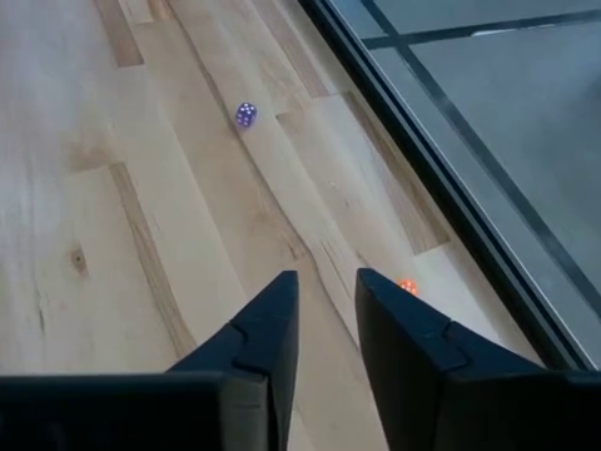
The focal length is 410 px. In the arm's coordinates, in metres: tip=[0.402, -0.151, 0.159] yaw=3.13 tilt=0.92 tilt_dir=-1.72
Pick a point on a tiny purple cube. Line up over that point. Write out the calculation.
Tiny purple cube: at (246, 112)
Where the gripper would land: (265, 393)
Error right in the picture ≈ -0.027 m
Error up in the picture ≈ 0.215 m
Picture right, in the arm's axes = (cos(yaw), sin(yaw)) = (cos(3.13), sin(3.13)) = (-1.000, 0.012)
Picture up, in the arm's axes = (-sin(yaw), cos(yaw)) = (-0.012, -1.000)
Move = error right · picture right + error up · picture up = -0.027 · (-1.000, 0.012) + 0.215 · (-0.012, -1.000) = (0.024, -0.215) m
Target = tip + move = (0.402, -0.151) + (0.024, -0.215) = (0.426, -0.366) m
Distance to move = √(0.024² + (-0.215)²) = 0.216 m
Lined up to begin with (within 0.02 m)? 0.216 ≥ 0.02, so no
